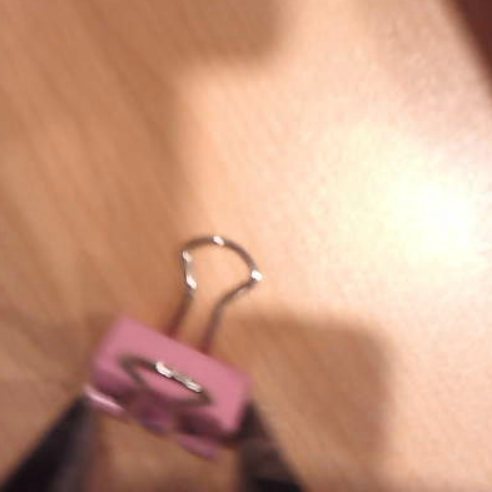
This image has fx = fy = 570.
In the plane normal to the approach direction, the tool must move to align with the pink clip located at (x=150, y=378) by 0.1 cm to the left and 0.9 cm up.
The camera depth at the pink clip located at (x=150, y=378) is 9.0 cm.
